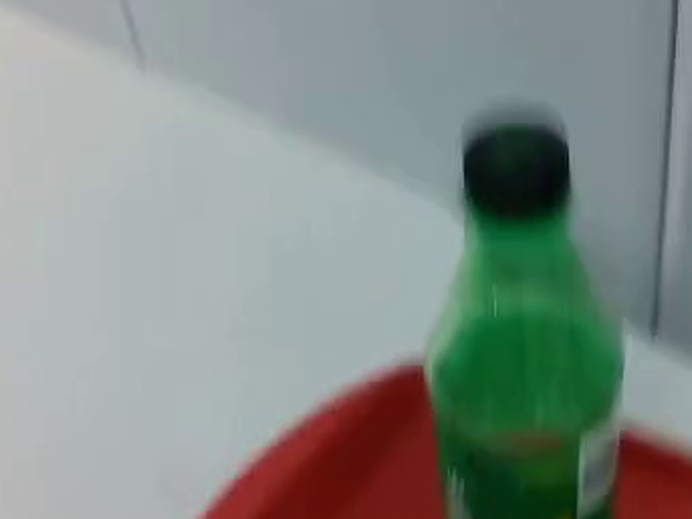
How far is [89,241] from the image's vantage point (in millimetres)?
760

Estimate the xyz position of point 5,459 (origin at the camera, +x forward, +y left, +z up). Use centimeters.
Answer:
(62.6, 16.7, -9.9)

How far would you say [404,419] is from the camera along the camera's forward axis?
0.58 metres

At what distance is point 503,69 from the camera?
0.62 m

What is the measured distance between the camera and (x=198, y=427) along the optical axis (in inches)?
24.66

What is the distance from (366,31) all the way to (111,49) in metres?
0.27

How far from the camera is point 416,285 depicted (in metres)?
0.69

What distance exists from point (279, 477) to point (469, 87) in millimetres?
236

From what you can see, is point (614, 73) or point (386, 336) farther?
point (386, 336)

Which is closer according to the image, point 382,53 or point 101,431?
point 101,431

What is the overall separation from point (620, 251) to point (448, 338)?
0.28 meters

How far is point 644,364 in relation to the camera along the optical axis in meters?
0.62

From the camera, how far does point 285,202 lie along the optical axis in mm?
767

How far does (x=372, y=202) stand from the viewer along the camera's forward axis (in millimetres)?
757

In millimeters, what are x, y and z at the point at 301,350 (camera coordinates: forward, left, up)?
(661, 24, -49)

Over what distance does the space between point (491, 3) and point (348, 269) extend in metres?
0.18

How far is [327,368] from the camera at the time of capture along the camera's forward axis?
0.65m

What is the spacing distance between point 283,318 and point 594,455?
12.91 inches

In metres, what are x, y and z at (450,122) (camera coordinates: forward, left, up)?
(0.675, -0.058, 0.076)

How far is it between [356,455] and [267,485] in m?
0.05

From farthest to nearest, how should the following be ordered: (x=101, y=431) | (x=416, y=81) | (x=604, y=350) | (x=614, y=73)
(x=416, y=81)
(x=101, y=431)
(x=614, y=73)
(x=604, y=350)

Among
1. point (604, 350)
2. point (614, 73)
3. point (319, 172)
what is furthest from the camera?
point (319, 172)

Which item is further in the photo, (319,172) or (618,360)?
(319,172)
